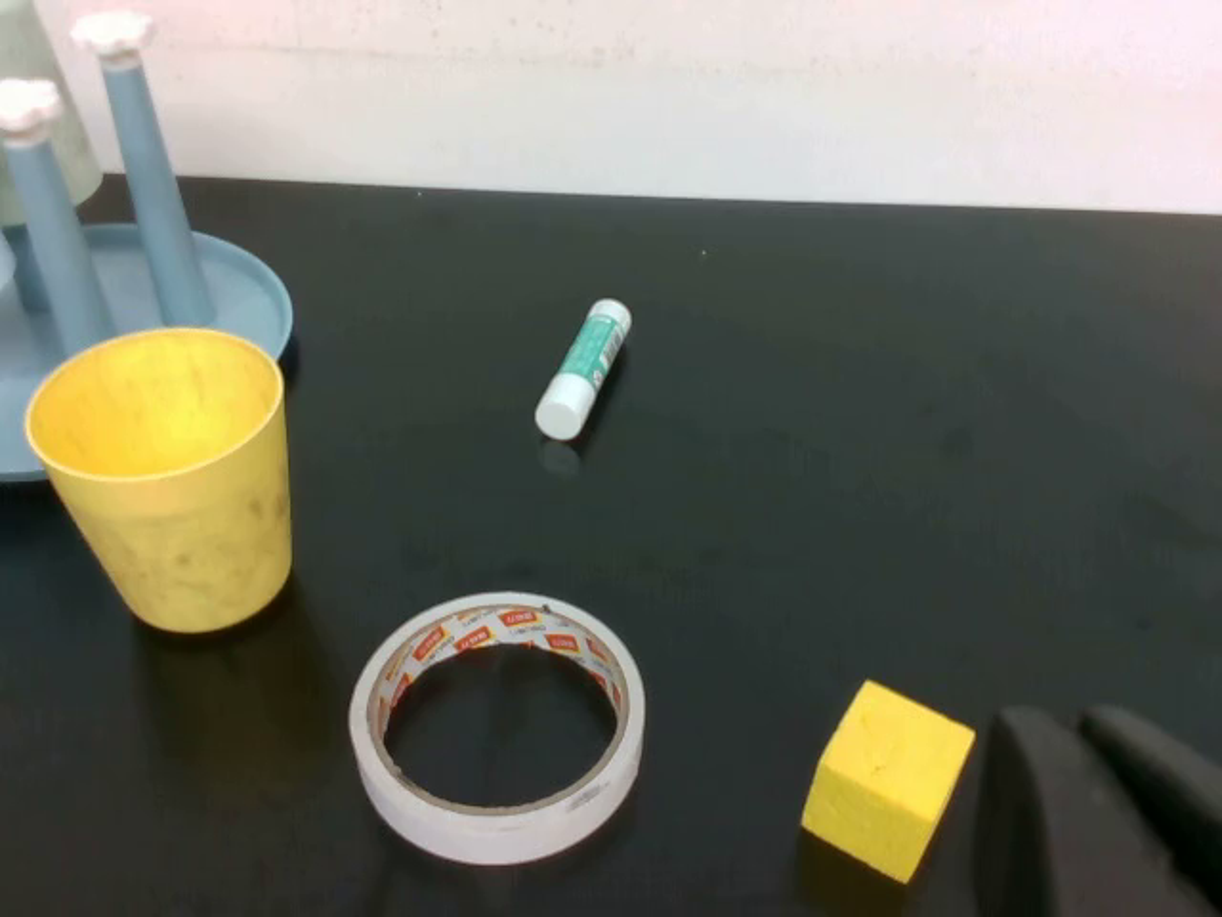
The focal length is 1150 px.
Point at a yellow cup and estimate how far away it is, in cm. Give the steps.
Position in the image: (159, 438)
Endpoints: (151, 331), (166, 629)
Size in the image = √((166 − 151)² + (629 − 331)²) = 298 px
Actual size ≈ 10.6 cm
Depth = focal length × actual size / size in the image = 1150 × 10.6 / 298 = 40.9 cm
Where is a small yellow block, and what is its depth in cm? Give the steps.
Position in the image: (892, 759)
Endpoints: (849, 853), (921, 705)
Size in the image = √((921 − 849)² + (853 − 705)²) = 165 px
Actual size ≈ 5.0 cm
Depth = focal length × actual size / size in the image = 1150 × 5.0 / 165 = 34.8 cm
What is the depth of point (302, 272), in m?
0.594
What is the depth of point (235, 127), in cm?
64.9
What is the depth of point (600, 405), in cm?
52.0
